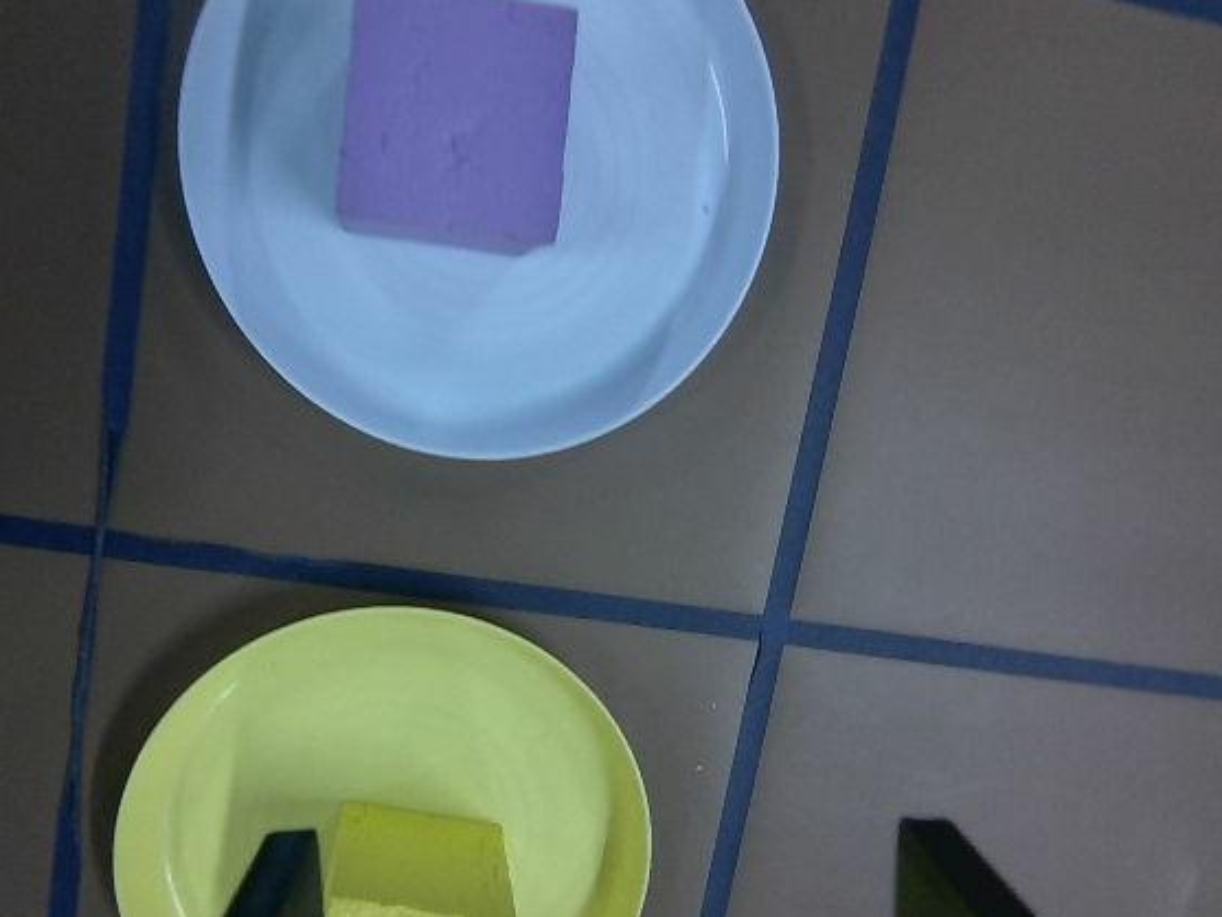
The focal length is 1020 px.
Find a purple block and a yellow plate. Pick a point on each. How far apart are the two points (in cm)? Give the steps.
Purple block: pixel (459, 110), depth ~ 29.1 cm
Yellow plate: pixel (240, 775), depth ~ 36.5 cm
Offset in the image plane ~ 22.8 cm
Depth offset = 36.5 - 29.1 = 7.4 cm
Total distance = sqrt(offset in the image plane**2 + depth offset**2) = sqrt(22.8**2 + 7.4**2) = 24.0 cm
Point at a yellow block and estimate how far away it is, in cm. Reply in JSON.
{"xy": [417, 893], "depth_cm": 33.5}
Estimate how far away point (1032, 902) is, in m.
0.427
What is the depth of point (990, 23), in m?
0.361
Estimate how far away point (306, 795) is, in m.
0.371
